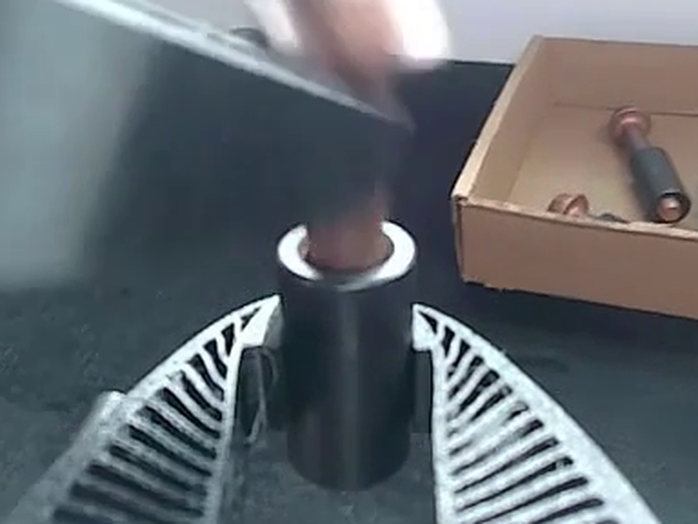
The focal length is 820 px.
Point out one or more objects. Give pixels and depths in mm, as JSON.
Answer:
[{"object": "box", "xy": [666, 273], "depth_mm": 286}, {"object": "black sleeve", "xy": [344, 381], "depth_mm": 119}]

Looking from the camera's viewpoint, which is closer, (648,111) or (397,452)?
(397,452)

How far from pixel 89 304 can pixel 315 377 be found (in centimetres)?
25.7

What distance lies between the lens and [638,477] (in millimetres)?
256

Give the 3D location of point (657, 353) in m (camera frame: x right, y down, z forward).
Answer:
(0.109, 0.032, 0.294)

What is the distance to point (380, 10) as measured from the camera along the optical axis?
9.2 cm

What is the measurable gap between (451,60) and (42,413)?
29.9cm

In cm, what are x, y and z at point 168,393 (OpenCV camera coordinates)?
(-2.3, 1.7, 10.8)

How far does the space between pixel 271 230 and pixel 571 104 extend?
0.544 feet

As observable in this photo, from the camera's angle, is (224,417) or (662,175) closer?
(224,417)

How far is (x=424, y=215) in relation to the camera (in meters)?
0.38

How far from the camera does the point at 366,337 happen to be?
0.381 feet

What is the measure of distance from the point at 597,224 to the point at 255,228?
162 mm

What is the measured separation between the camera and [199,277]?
14.22 inches

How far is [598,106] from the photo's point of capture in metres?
0.41

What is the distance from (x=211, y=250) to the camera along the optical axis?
1.226 feet

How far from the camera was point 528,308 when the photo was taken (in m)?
0.32

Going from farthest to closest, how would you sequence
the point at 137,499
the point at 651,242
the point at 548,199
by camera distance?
the point at 548,199 > the point at 651,242 > the point at 137,499
